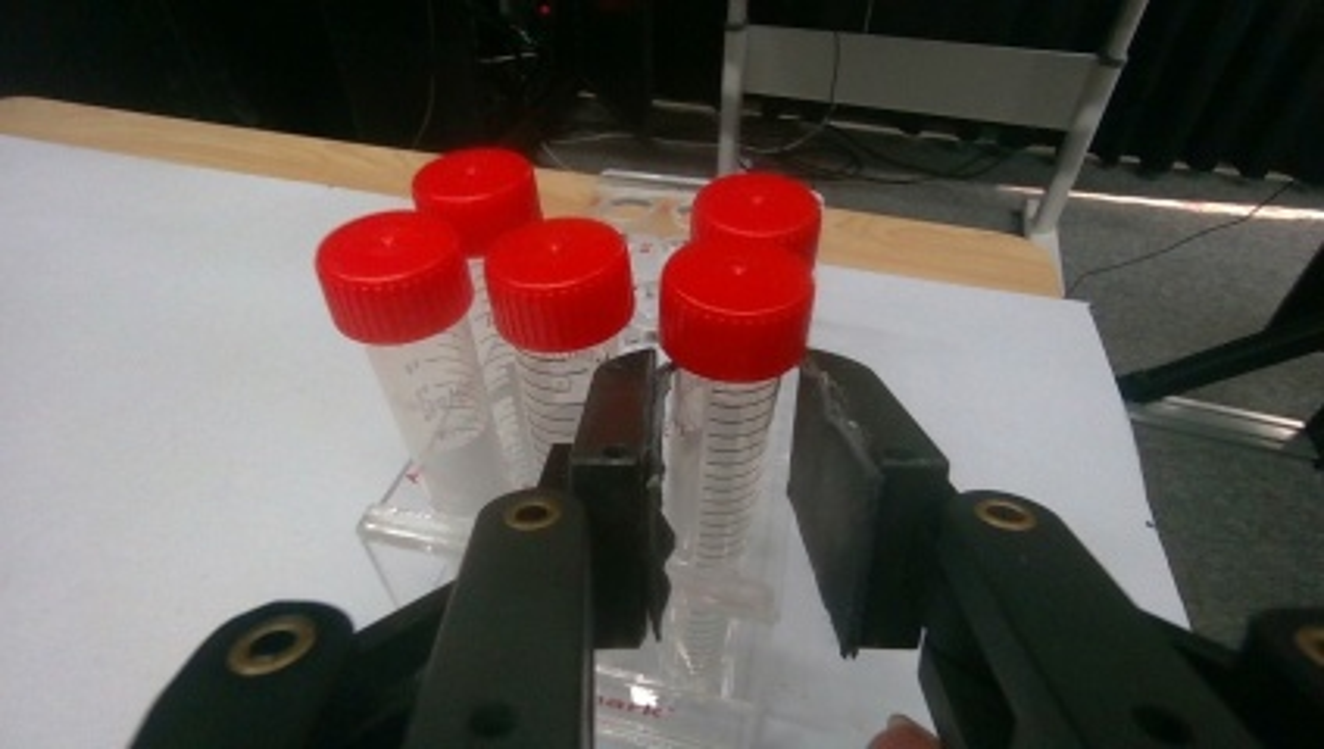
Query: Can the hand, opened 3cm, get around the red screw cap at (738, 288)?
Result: Yes
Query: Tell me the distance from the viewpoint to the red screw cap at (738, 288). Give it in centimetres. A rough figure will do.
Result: 8cm
